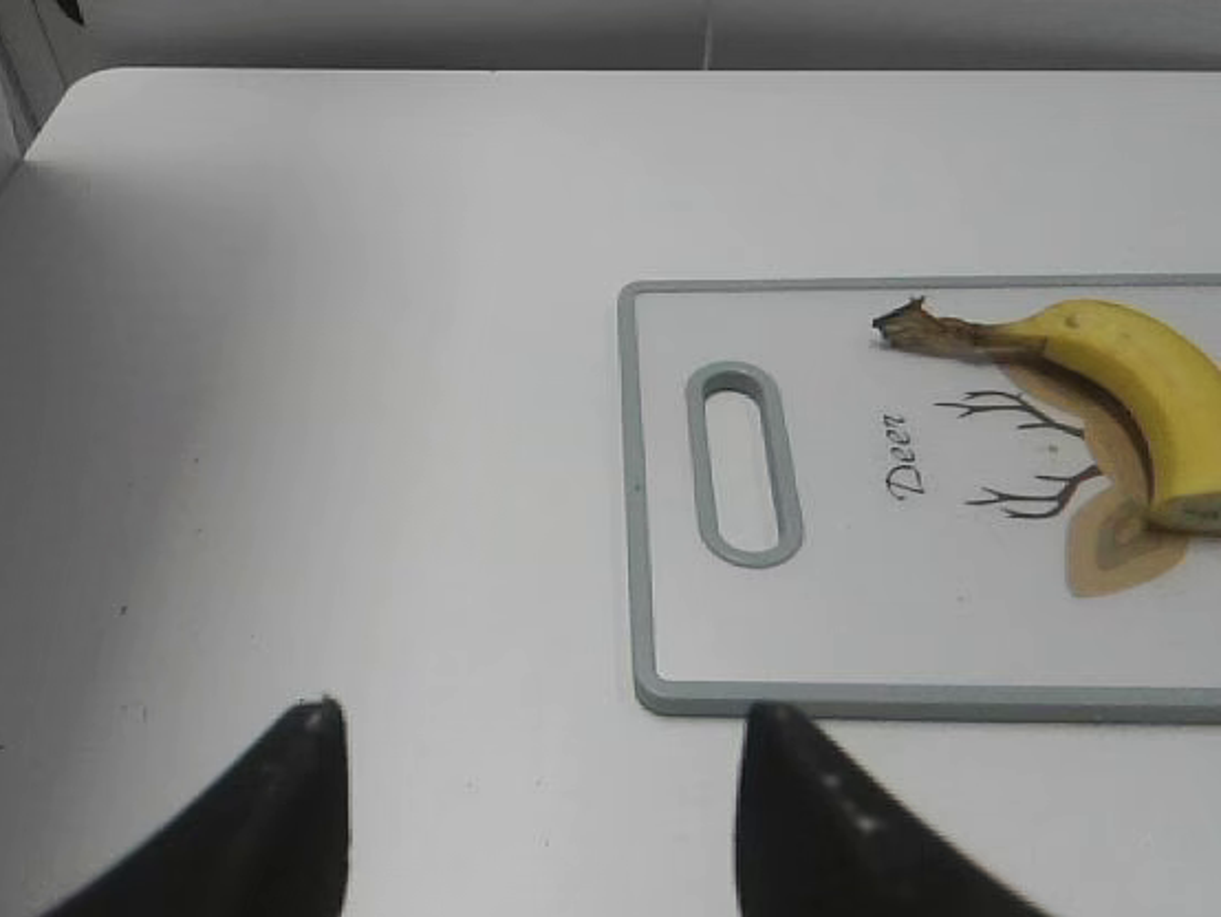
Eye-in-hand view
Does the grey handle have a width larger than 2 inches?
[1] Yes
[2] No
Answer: 2
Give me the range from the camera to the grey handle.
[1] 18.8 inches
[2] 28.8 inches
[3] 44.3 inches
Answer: 1
